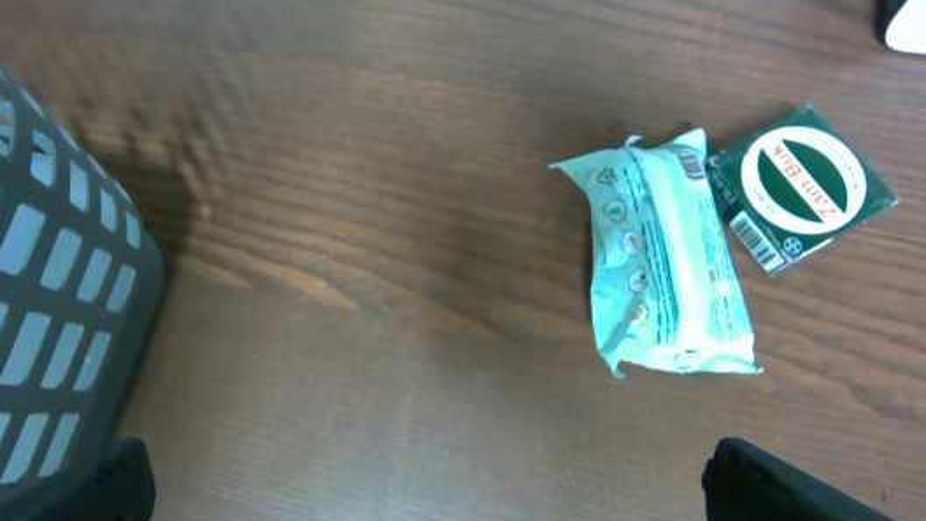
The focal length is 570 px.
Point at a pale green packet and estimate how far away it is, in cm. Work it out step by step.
Position in the image: (672, 325)
Edge pixels: (626, 142), (682, 372)
Span in the image = sqrt((682 - 626)^2 + (372 - 142)^2) = 237 px
Physical span: about 11.1 cm
Depth = focal length * physical span / span in the image = 570 * 11.1 / 237 = 26.7 cm
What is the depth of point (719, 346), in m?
0.251
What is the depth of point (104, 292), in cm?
24.3
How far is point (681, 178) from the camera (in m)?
0.264
